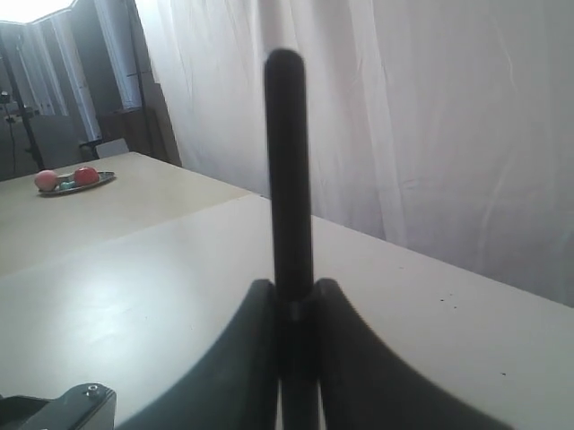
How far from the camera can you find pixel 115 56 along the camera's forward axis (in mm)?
3333

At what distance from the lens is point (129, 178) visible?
1.69 m

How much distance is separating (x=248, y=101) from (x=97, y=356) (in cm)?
93.5

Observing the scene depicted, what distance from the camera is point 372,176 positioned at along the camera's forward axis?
896 mm

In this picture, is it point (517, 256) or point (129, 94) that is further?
point (129, 94)

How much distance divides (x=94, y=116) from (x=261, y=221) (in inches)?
123.00

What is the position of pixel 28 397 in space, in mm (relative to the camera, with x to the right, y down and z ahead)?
(-157, 122, 271)

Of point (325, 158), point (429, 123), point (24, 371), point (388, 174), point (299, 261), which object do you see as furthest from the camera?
point (325, 158)

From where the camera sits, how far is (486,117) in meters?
0.63

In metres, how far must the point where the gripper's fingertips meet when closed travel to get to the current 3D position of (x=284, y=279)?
0.02

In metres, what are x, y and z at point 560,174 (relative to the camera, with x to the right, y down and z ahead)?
(0.344, -0.028, 0.558)

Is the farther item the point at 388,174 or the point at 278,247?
the point at 388,174

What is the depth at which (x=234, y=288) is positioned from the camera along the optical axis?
671mm

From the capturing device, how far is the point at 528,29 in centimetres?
54.1

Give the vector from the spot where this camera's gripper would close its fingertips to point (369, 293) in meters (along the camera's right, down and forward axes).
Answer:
(0.110, 0.095, 0.470)

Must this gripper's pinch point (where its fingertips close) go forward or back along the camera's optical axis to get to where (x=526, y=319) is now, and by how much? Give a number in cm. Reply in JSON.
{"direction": "forward", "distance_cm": 36.6}

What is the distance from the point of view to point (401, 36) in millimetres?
725

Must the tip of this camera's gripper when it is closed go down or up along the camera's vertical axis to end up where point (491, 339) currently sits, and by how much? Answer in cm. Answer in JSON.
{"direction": "down", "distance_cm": 11.6}

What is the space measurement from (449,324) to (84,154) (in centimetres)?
323.8

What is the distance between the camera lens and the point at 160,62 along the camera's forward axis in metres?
2.18

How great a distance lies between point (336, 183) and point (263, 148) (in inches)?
15.02

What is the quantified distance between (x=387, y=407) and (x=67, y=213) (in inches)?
55.84

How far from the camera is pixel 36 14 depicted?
2244mm

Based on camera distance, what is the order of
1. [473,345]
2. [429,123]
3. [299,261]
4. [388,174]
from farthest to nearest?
[388,174]
[429,123]
[473,345]
[299,261]

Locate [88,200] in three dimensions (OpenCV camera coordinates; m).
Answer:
(-0.644, 0.011, 1.447)

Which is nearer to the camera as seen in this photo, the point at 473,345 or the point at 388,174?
the point at 473,345

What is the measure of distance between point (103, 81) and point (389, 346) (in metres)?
3.75
